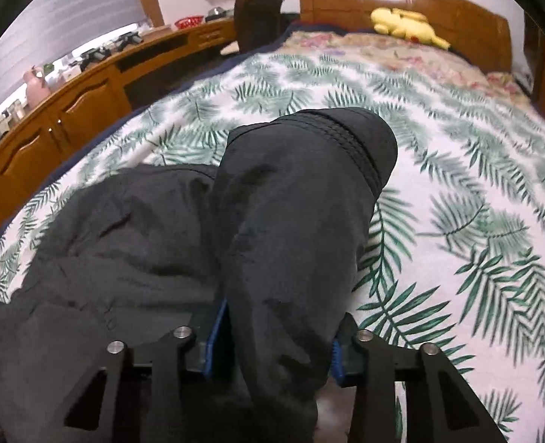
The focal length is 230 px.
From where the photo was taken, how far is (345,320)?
0.090 metres

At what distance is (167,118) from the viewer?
43.0 cm

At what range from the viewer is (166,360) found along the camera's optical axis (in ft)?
0.192

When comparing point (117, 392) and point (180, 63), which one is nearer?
point (117, 392)

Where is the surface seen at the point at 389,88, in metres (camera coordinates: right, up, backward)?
(0.252, 0.290, -0.395)

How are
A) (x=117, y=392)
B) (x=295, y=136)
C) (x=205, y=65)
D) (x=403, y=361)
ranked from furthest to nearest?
(x=205, y=65) > (x=295, y=136) > (x=403, y=361) > (x=117, y=392)

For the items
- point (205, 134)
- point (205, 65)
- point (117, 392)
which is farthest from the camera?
point (205, 65)

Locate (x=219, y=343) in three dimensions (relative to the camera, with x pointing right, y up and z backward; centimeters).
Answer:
(-2.1, -4.7, -8.0)

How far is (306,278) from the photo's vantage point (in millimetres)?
89

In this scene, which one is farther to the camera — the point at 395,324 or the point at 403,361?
the point at 395,324

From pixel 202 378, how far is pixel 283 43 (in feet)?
4.383

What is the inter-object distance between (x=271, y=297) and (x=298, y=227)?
31 mm

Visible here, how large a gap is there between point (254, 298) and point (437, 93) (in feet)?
2.046

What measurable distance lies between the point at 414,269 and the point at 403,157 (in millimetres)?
149

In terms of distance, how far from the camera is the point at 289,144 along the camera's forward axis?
11.6 cm

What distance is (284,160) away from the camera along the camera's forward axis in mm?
112

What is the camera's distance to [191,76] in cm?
109.8

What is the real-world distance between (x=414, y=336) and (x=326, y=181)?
0.122 meters

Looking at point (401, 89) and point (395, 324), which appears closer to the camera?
point (395, 324)

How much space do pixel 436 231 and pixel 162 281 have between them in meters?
0.226

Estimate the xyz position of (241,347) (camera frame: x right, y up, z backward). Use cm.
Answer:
(-1.2, -4.9, -8.0)

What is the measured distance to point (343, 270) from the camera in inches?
3.87

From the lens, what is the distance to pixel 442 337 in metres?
0.116
